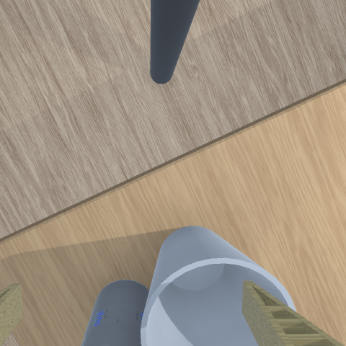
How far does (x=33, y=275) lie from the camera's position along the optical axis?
23.7 centimetres

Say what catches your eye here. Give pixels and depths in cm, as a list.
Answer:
- cup (202, 292): 24.3 cm

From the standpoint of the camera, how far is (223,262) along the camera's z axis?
14.9cm

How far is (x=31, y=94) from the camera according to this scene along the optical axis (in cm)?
109.9

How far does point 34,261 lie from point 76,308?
56mm

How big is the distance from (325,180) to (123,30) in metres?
1.072

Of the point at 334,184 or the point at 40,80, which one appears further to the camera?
the point at 40,80

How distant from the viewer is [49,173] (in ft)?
3.750

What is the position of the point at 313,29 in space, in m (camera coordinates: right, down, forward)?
(0.547, -0.565, 1.162)

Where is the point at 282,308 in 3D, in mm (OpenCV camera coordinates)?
(42, 52, 113)

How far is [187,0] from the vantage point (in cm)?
45.1

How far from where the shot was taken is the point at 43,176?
1142 mm

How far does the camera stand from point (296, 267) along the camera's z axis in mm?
255

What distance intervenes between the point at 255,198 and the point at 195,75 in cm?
99.0

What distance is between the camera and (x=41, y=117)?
111.3 cm

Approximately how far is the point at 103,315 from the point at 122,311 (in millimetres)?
13
